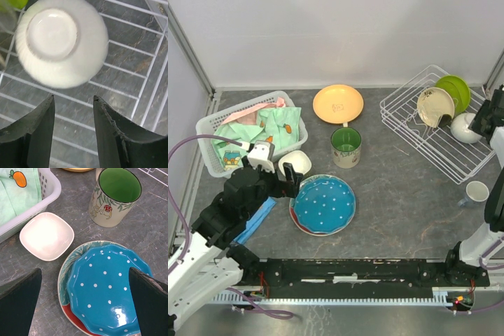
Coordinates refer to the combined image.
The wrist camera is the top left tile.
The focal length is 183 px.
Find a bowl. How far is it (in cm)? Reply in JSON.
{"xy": [62, 41], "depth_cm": 18.2}
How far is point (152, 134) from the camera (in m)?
0.074
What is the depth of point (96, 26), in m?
0.196
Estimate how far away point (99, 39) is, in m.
0.201
